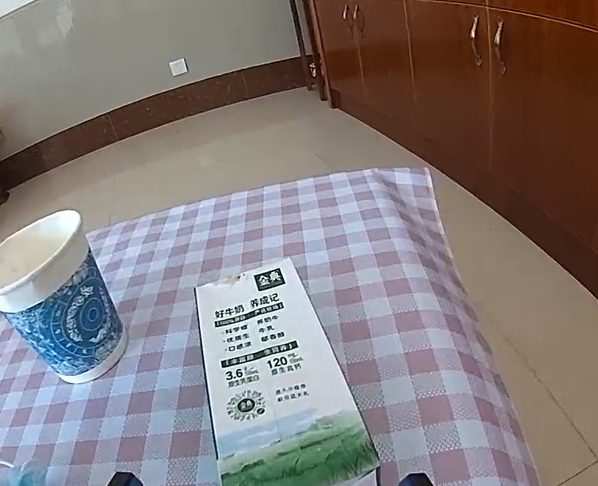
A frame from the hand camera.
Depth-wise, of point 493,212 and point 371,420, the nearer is point 371,420.
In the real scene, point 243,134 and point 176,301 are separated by 1.818m, point to point.
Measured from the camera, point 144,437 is 0.195m away.
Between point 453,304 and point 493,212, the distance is 1.010m.
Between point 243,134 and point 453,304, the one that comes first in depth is point 453,304.
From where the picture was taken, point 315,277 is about 0.276m away.
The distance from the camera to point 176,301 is 0.282m.
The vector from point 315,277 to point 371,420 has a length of 0.110m.
